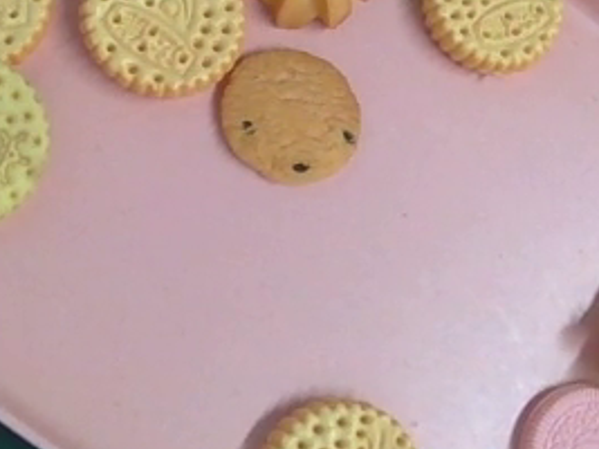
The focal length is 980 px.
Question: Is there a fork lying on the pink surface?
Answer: No, there's no fork visible.

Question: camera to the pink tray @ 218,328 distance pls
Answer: 28.1 centimetres

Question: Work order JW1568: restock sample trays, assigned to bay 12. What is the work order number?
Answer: JW1568

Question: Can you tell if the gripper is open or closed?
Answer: No, the gripper isn't clearly visible.

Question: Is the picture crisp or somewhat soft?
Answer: The picture is somewhat soft, with fine details slightly blurred.

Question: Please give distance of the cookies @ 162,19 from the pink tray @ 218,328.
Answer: 9.0 centimetres

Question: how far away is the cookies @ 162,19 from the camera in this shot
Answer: 27.8 centimetres

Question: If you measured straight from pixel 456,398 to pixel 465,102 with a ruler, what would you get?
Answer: 9.3 centimetres

